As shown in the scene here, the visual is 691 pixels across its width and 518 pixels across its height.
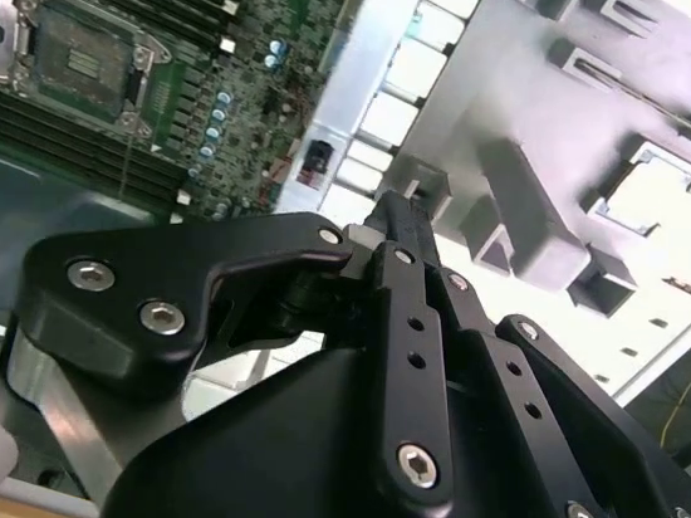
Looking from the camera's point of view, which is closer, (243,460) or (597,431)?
(243,460)

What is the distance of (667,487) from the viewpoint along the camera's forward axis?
0.266 feet

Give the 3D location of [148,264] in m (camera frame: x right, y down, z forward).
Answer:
(-0.031, 0.001, 0.080)

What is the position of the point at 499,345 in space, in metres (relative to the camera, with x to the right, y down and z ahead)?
(0.031, 0.017, 0.098)

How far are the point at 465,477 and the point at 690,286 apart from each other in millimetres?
436

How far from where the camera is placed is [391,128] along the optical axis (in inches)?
13.92

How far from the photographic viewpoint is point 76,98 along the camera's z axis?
0.339m

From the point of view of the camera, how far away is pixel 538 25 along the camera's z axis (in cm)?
30.4

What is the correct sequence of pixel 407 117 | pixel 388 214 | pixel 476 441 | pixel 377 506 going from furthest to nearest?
pixel 407 117 > pixel 388 214 > pixel 476 441 > pixel 377 506

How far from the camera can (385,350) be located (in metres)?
0.081

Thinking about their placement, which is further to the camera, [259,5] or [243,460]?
[259,5]

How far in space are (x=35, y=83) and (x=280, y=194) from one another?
0.791 feet

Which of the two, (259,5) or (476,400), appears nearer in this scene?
(476,400)

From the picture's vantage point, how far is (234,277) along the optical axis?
0.091m

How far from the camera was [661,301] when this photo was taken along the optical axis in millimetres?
420

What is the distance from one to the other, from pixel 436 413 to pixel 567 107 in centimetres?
31.8

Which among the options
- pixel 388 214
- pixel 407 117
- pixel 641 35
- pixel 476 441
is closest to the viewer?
pixel 476 441

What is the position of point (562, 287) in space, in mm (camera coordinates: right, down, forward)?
(109, 14, 245)

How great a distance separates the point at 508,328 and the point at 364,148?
10.54 inches

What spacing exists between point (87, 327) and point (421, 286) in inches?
2.65

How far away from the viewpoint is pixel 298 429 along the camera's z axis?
0.070 meters

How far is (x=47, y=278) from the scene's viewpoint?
2.72 inches

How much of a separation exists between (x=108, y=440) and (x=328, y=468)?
0.093 feet
